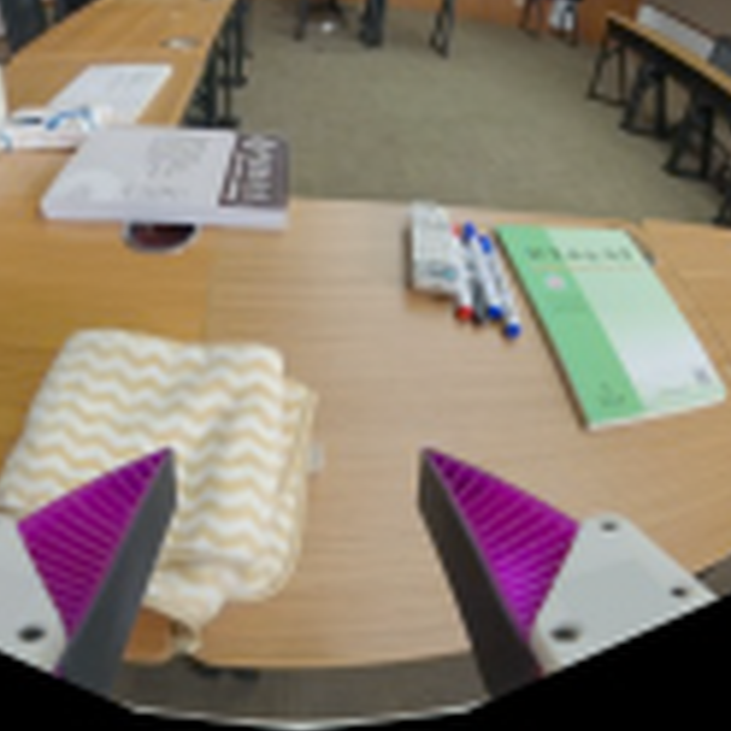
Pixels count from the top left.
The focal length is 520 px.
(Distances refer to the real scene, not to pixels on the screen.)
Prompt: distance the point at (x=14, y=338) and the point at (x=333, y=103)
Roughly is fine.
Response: 261 centimeters.

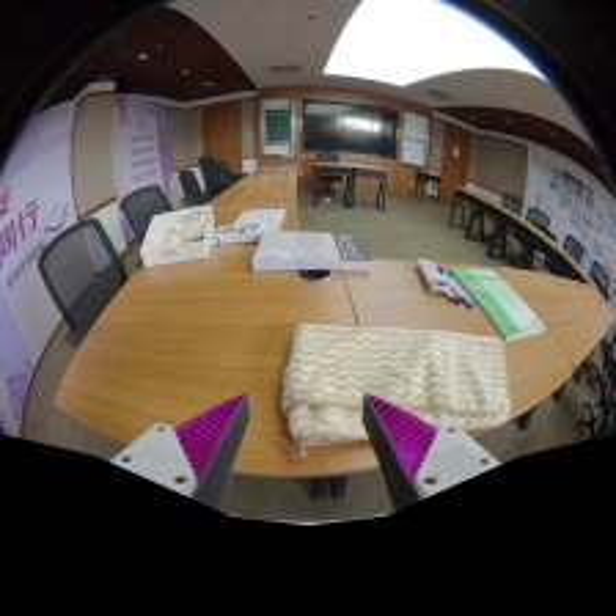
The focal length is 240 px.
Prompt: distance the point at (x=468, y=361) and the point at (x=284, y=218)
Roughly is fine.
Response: 81 centimeters.

